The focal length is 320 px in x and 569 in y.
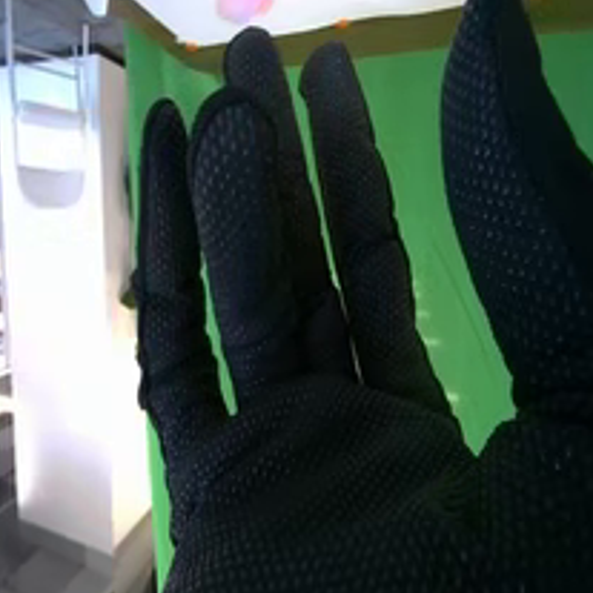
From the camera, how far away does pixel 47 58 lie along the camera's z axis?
2.658m

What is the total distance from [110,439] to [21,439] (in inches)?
39.06

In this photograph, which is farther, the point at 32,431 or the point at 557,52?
the point at 32,431

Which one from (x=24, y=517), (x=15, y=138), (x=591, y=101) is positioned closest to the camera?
(x=591, y=101)

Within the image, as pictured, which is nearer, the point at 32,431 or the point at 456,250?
the point at 456,250

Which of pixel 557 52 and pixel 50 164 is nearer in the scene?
pixel 557 52

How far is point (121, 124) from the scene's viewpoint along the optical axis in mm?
2803

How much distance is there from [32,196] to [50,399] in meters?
1.098

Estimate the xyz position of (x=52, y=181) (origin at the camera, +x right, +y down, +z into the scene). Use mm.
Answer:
(-1927, -511, 2544)

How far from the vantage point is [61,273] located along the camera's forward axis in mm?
2837

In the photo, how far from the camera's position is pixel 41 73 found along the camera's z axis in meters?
2.565

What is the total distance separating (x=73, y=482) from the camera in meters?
2.969

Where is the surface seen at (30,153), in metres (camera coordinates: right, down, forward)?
(-2.014, -0.610, 2.430)

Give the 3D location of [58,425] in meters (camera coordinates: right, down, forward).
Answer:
(-2.177, 0.663, 2.960)

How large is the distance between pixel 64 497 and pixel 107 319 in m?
1.098

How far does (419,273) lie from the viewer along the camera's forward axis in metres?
0.674

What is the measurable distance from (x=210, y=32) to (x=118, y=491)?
3.282 metres

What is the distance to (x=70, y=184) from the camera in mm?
2615

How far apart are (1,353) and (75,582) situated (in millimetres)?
2242

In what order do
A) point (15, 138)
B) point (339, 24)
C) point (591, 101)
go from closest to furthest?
point (339, 24) < point (591, 101) < point (15, 138)

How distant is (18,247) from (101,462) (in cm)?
133.4

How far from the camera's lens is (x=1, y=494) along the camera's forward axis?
359.9 centimetres

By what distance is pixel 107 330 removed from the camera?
9.111ft
